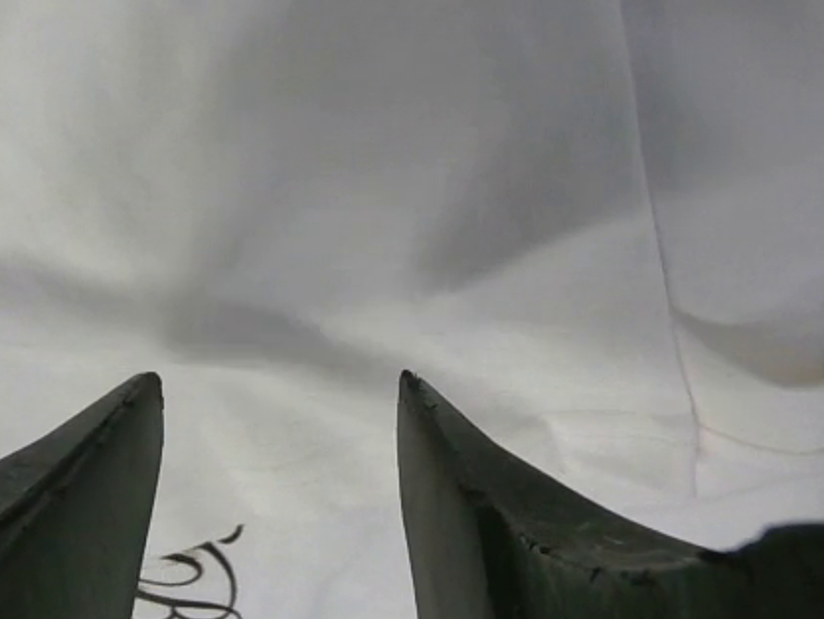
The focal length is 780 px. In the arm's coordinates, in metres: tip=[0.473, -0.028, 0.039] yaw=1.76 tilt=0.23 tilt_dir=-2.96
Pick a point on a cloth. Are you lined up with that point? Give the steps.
Cloth: pixel (273, 117)
Going straight down, the gripper lands at: (280, 319)
Gap right in the picture: about 0.000 m
Gap up in the picture: about 0.047 m
Picture right, in the arm's axes = (cos(yaw), sin(yaw)) = (cos(1.76), sin(1.76)) = (-0.188, 0.982)
Picture up, in the arm's axes = (-sin(yaw), cos(yaw)) = (-0.982, -0.188)
Move = gap right * picture right + gap up * picture up = 0.000 * (-0.188, 0.982) + 0.047 * (-0.982, -0.188) = (-0.046, -0.009) m
Target = tip + move = (0.473, -0.028) + (-0.046, -0.009) = (0.427, -0.037) m
Distance to move = sqrt((-0.046)^2 + (-0.009)^2) = 0.047 m
Lined up (within 0.02 m)? 0.047 >= 0.02, so no
